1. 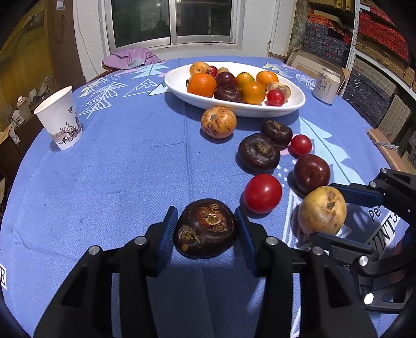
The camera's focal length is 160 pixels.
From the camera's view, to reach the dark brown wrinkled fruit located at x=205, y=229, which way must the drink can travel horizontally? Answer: left
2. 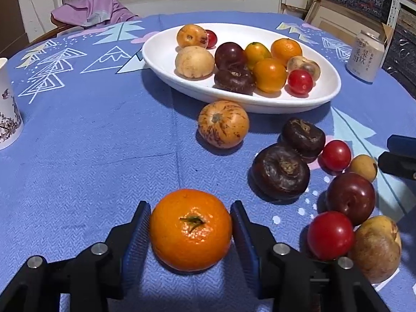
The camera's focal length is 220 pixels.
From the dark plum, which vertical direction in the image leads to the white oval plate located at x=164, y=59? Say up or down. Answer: up
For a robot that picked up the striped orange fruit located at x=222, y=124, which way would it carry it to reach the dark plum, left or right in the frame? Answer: right
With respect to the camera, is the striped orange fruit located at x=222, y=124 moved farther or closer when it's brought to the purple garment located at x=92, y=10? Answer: farther
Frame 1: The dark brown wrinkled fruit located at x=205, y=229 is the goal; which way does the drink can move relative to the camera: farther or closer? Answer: closer
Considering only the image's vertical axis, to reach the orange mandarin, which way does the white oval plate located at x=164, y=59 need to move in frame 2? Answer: down
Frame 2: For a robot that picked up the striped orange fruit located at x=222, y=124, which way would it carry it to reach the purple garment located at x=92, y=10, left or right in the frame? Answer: left
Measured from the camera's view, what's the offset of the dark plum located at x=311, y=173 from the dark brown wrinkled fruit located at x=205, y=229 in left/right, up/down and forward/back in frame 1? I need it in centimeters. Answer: 9.6 right; 3.5 up; 2.5 forward
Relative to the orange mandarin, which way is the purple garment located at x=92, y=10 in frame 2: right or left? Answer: left
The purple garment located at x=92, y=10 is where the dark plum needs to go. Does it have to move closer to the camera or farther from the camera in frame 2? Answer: farther
